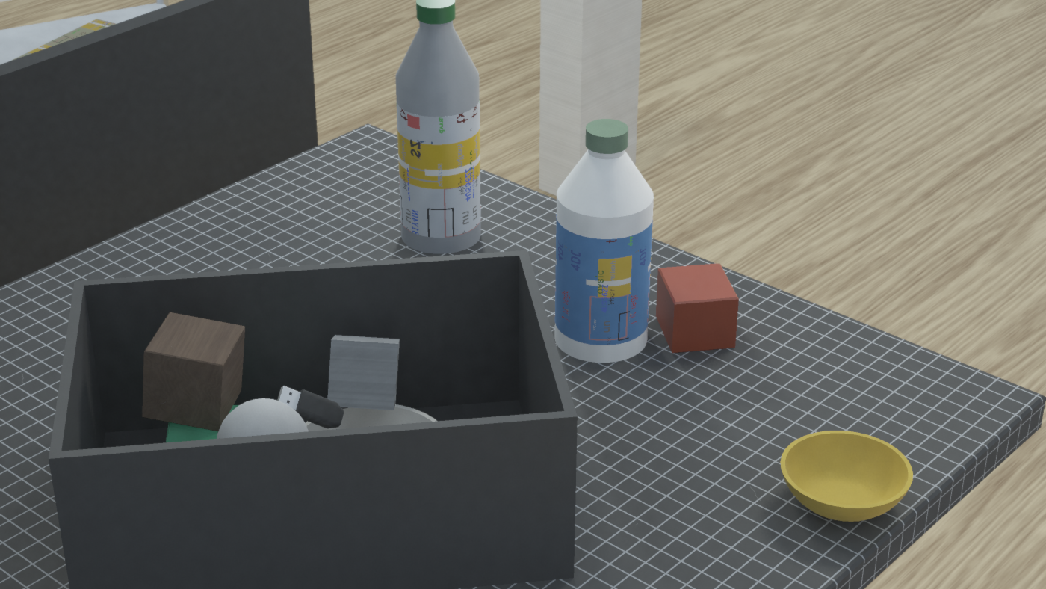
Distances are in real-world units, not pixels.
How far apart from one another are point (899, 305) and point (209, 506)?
75.12 inches

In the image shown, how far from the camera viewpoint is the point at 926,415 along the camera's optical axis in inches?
48.98

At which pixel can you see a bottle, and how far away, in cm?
(603, 250), 125.4 cm

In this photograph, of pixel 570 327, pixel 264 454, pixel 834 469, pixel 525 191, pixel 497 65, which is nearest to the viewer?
pixel 264 454

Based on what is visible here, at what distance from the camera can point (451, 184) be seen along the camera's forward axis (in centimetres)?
141.1

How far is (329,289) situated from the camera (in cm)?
118.6

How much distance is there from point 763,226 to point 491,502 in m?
1.996

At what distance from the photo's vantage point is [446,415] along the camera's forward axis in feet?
4.056

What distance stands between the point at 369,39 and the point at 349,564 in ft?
8.947

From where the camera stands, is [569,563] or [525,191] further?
[525,191]

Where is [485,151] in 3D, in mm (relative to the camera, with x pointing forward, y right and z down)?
(3235, -69, -261)

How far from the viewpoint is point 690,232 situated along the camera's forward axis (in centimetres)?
297.0

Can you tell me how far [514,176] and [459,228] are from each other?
5.645ft

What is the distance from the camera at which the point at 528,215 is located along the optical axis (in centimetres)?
149.8

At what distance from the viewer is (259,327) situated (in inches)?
46.99

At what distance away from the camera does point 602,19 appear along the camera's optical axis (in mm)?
2918

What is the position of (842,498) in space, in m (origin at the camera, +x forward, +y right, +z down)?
(1.154, 0.208, 0.133)

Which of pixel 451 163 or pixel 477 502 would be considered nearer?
pixel 477 502
